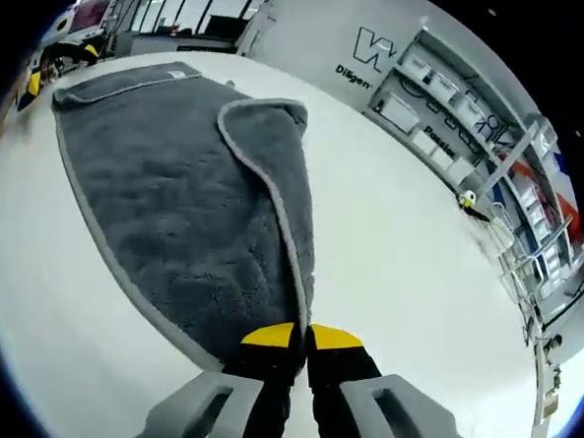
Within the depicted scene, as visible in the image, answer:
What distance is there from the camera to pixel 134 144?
0.148m

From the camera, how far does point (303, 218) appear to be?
0.166m

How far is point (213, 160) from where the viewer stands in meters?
0.177

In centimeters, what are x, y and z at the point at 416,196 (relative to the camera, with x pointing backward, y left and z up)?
(-39.5, -26.9, 5.2)

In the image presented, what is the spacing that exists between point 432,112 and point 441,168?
798 mm

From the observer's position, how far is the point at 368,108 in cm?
169.6

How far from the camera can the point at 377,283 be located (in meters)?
0.170

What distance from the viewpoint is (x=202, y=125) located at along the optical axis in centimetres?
21.2

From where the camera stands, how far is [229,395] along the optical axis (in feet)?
0.161

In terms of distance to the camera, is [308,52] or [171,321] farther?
[308,52]

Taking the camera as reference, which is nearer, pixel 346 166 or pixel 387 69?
pixel 346 166

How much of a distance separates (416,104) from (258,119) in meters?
2.559

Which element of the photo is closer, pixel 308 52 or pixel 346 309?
pixel 346 309

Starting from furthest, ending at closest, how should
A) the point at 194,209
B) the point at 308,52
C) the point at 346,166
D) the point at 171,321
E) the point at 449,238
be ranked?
the point at 308,52 → the point at 449,238 → the point at 346,166 → the point at 194,209 → the point at 171,321

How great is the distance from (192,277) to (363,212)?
200mm

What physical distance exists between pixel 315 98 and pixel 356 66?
2075 mm

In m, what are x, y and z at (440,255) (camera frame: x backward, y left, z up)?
(-0.274, -0.242, -0.057)

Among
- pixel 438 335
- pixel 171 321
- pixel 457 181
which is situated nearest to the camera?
pixel 171 321

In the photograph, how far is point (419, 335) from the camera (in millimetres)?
148

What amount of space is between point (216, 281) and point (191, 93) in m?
0.320

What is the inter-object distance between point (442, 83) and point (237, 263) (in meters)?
2.312

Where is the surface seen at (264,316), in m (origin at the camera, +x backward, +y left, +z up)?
(-0.108, 0.016, -0.055)

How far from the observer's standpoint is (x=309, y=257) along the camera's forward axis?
0.150 metres
